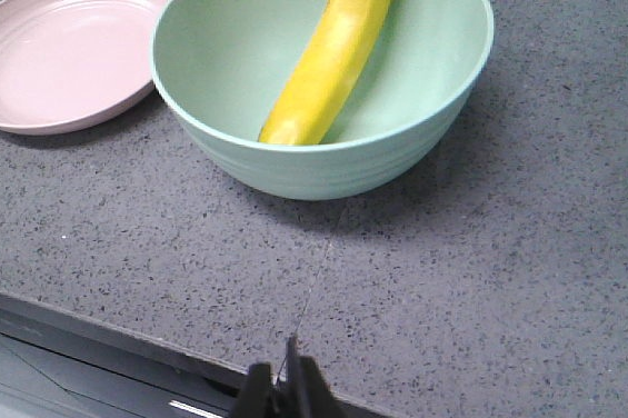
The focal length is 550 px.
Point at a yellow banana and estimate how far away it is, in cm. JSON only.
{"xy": [317, 89], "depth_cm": 34.3}
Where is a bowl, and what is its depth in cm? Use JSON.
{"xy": [226, 56], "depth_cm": 38.1}
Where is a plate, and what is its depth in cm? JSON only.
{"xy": [40, 67], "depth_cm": 46.2}
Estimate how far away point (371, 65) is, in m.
0.394
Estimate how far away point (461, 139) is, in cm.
37.8
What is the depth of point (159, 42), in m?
0.321
